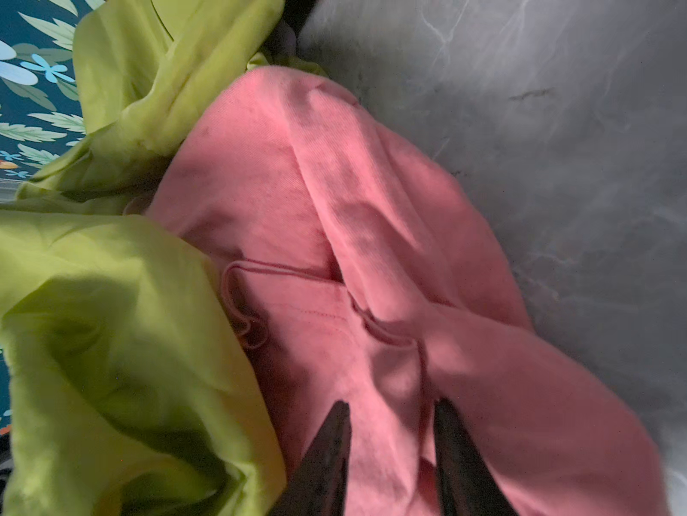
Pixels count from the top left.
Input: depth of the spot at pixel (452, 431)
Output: 7.4 cm.
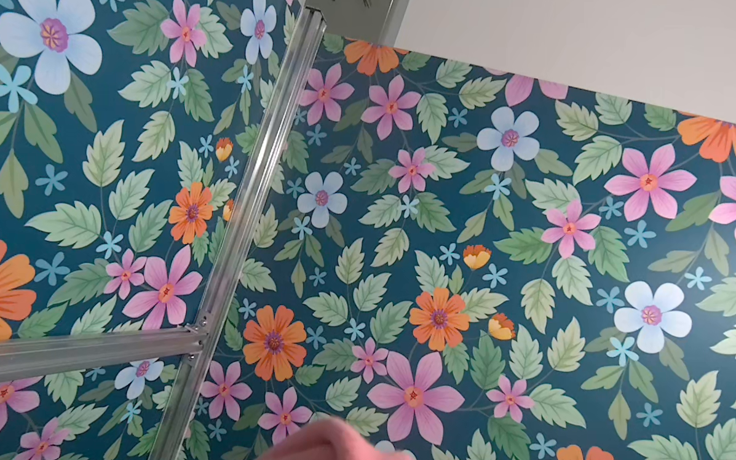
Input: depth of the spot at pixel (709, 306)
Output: 52.1 cm.
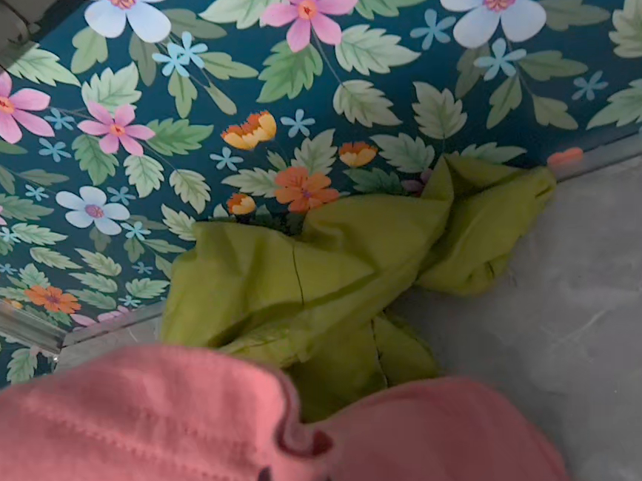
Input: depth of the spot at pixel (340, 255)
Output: 50.5 cm.
